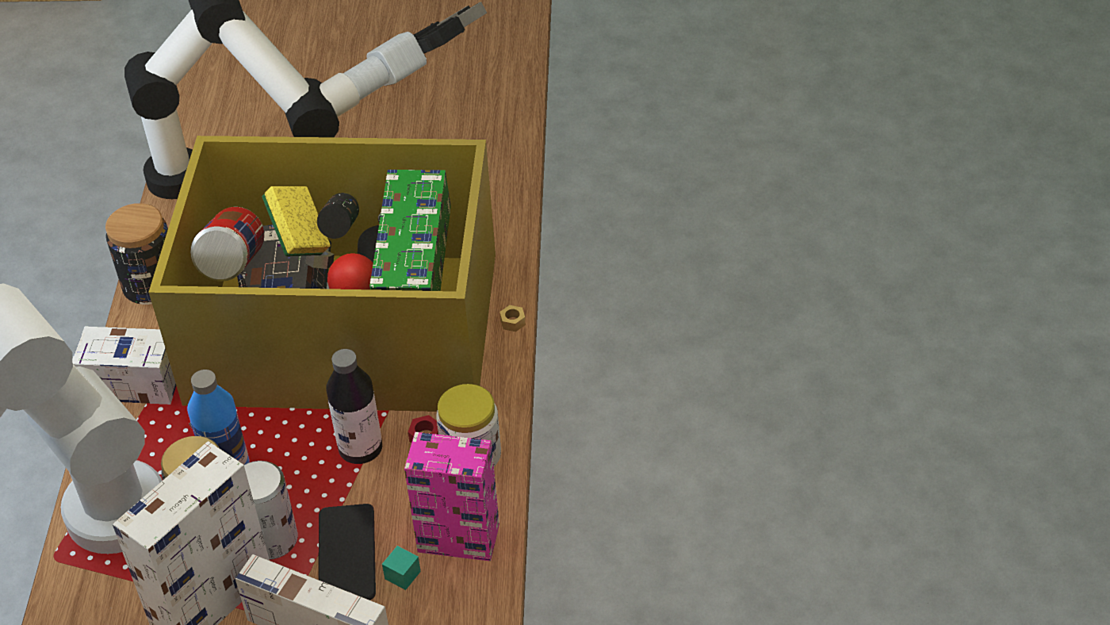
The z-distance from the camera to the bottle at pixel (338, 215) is 2.26 m.
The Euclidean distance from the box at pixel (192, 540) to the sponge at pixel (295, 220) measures 0.49 m.
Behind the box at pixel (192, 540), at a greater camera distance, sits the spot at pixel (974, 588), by 0.87 m.
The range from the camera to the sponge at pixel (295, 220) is 2.26 m.
